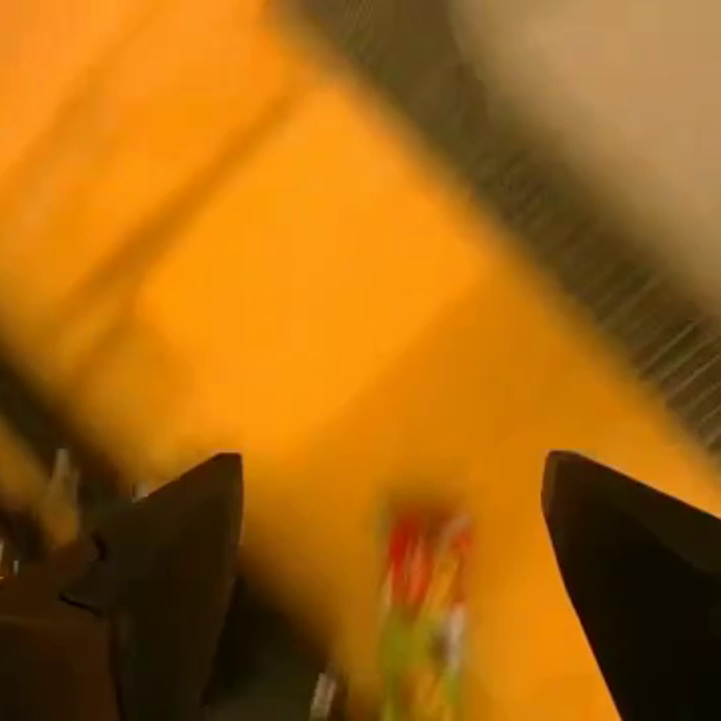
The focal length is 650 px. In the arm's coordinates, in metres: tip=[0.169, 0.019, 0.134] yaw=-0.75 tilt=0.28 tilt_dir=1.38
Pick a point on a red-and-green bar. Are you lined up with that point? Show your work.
Red-and-green bar: pixel (427, 589)
Where the gripper would land: (399, 374)
Gap right in the image ≈ 0.012 m
Gap up in the image ≈ -0.089 m
Image right, in the arm's axes = (cos(yaw), sin(yaw)) = (cos(-0.75), sin(-0.75)) = (0.732, -0.682)
Image up, in the arm's axes = (-sin(yaw), cos(yaw)) = (0.682, 0.732)
Move = gap right × image right + gap up × image up = 0.012 × (0.732, -0.682) + (-0.089) × (0.682, 0.732) = (-0.052, -0.073) m
New position = tip + move = (0.169, 0.019) + (-0.052, -0.073) = (0.117, -0.054) m
Distance to move = √((-0.052)² + (-0.073)²) = 0.090 m
Lined up (within 0.02 m)? 0.090 ≥ 0.02, so no
